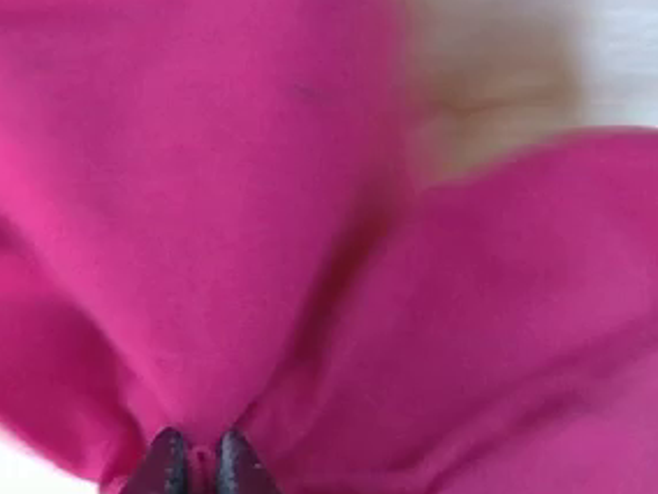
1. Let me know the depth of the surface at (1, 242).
11.5 in.
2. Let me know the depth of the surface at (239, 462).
4.9 in.
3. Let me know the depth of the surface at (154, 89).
9.8 in.
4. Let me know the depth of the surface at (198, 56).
10.0 in.
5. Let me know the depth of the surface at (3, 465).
14.7 in.
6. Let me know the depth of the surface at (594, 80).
11.8 in.
